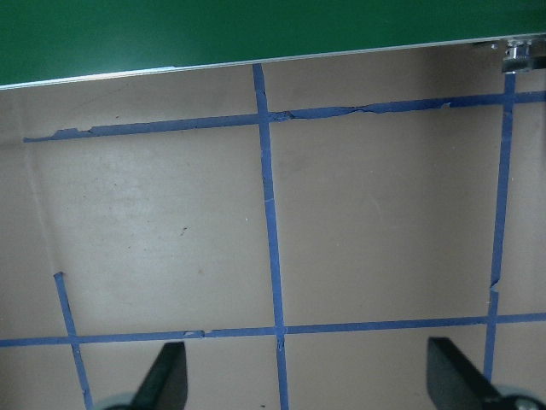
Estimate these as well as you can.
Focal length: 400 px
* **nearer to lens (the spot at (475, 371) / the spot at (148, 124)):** The spot at (475, 371)
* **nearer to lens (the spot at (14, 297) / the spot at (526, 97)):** The spot at (526, 97)
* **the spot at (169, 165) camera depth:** 415mm
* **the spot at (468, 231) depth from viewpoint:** 422mm
